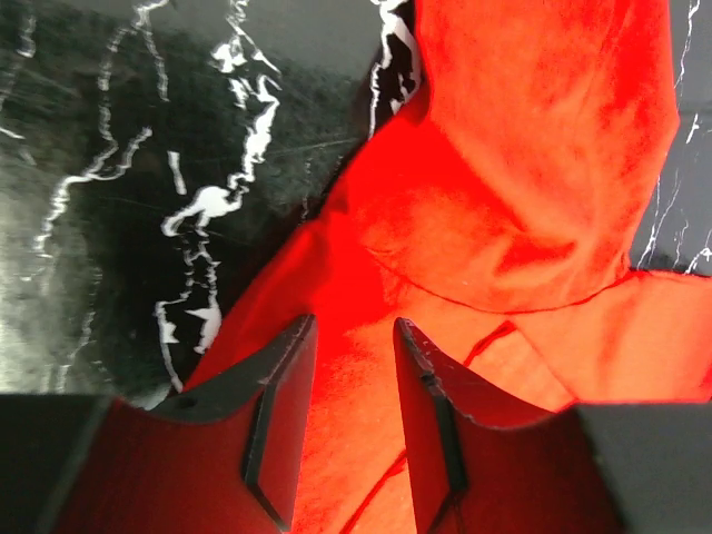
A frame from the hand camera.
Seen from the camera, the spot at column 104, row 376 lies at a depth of 124 mm.
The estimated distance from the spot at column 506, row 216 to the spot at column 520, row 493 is 145 mm.
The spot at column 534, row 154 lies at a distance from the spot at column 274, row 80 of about 111 mm.
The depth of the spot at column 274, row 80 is 123 mm.
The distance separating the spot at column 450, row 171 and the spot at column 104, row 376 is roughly 130 mm.
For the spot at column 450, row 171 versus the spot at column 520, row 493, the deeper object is the spot at column 450, row 171.
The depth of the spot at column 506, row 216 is 178 mm.
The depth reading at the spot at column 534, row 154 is 178 mm.
